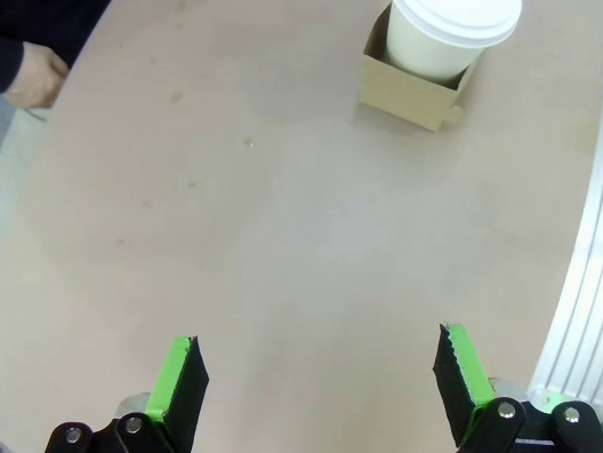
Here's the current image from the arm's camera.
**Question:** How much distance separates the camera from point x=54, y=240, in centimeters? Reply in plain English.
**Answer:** The distance from the camera to point x=54, y=240 is 41.4 cm.

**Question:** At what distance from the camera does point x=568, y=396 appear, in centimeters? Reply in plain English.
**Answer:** As far as I can tell, point x=568, y=396 is 47.0 cm from the camera.

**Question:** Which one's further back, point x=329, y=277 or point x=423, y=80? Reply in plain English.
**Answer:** Looking at point x=329, y=277 and point x=423, y=80, the one further back is point x=329, y=277.

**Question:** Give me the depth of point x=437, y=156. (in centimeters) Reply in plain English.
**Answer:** The range from the camera to point x=437, y=156 is 38.3 cm.

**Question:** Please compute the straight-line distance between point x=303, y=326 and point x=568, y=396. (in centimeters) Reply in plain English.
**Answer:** The distance separating point x=303, y=326 and point x=568, y=396 is roughly 41.7 cm.

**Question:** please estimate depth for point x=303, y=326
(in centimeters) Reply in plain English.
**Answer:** Looking through the camera, point x=303, y=326 is about 37.8 cm away.

